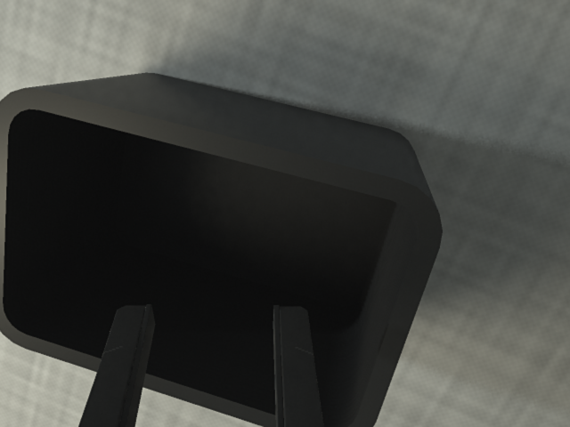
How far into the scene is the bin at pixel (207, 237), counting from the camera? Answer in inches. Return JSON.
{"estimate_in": 8.8}
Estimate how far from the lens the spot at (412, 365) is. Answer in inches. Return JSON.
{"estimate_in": 9.1}
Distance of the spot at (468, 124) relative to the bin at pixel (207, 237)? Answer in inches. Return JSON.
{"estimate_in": 4.5}
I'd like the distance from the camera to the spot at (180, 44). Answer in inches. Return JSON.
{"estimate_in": 8.0}
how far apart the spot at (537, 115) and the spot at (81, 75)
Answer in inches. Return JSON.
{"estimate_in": 7.1}
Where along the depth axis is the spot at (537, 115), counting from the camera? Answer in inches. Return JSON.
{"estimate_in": 7.5}
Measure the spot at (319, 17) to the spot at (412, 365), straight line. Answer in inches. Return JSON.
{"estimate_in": 6.0}
